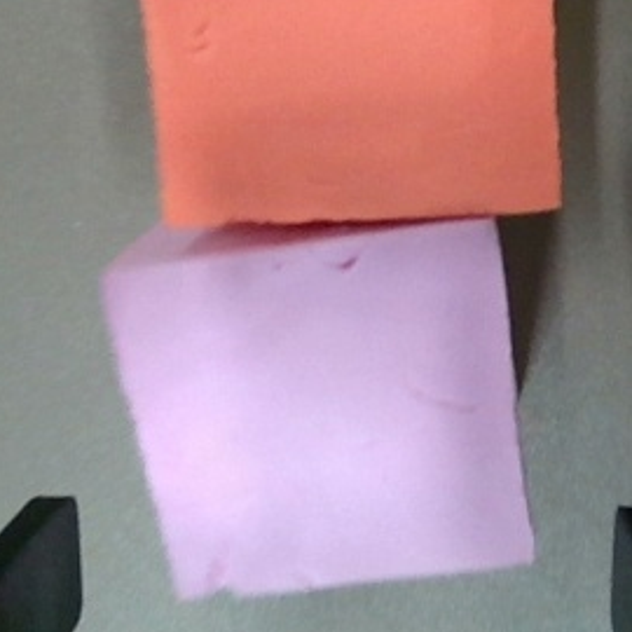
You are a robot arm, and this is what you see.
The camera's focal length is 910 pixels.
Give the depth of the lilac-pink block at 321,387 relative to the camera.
13.9 centimetres.
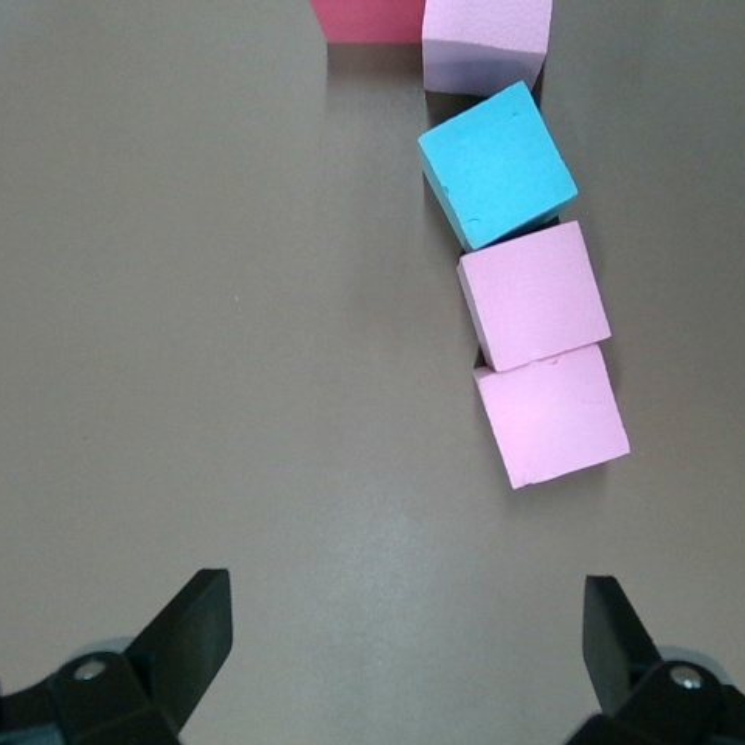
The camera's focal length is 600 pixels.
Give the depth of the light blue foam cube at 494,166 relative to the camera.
29.3 centimetres.
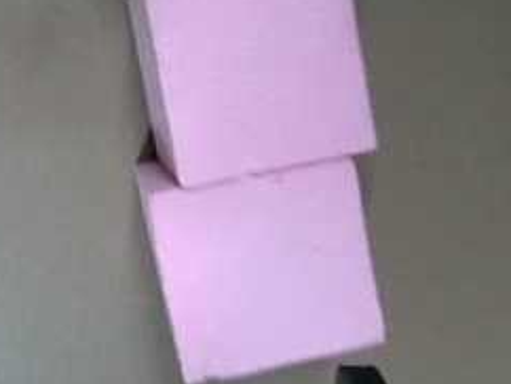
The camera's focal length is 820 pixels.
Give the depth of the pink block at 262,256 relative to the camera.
24.4 centimetres.
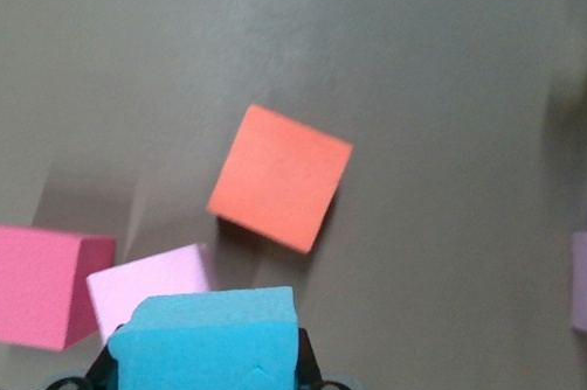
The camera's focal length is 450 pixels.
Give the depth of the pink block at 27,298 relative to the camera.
24.0 centimetres.
